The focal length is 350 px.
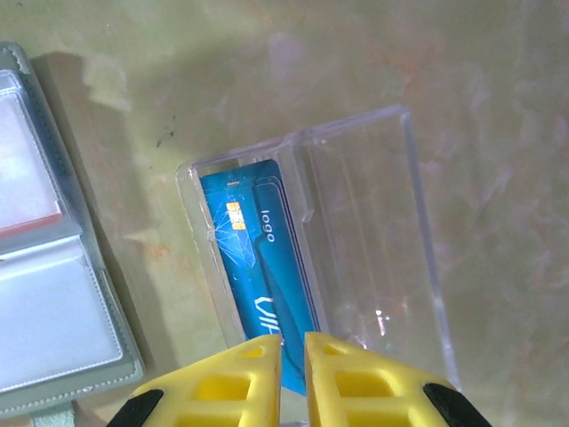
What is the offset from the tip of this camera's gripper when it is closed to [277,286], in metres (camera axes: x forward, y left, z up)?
(0.034, 0.005, 0.010)

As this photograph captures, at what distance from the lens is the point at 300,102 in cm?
15.5

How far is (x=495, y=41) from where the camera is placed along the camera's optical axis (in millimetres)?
154

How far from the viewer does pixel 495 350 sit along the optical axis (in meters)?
0.18

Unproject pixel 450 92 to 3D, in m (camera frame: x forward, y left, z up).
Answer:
(0.157, -0.075, 0.056)

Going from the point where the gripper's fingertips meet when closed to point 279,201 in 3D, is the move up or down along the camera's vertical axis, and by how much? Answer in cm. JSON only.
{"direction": "up", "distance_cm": 4.1}

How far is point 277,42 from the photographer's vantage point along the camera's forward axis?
0.494ft

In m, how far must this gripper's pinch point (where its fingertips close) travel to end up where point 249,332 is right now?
0.06

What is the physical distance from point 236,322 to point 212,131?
0.09m

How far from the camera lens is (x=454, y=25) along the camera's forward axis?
0.15m

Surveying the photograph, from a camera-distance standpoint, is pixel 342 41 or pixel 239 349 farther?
pixel 342 41

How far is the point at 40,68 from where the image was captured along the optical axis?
0.485 ft

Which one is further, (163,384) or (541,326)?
(541,326)

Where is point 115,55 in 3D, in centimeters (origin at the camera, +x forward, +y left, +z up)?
(14.9, 7.4, 6.9)

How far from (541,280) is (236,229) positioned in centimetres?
15.7

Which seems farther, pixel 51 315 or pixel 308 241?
pixel 51 315

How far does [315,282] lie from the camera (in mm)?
116

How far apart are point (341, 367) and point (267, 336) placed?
0.077 ft

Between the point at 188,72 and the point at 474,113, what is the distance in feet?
0.43

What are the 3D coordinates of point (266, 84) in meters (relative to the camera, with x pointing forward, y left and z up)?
(0.153, 0.009, 0.058)

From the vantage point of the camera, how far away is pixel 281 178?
0.11m

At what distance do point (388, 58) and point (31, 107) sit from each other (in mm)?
154

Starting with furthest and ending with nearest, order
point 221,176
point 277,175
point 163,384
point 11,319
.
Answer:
1. point 11,319
2. point 221,176
3. point 277,175
4. point 163,384

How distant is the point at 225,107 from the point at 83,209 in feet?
0.26

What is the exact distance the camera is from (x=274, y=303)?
13.2cm

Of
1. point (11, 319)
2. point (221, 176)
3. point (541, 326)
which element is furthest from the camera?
point (541, 326)

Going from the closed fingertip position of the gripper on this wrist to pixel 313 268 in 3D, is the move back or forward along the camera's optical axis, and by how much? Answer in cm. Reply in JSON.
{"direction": "forward", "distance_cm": 2.2}
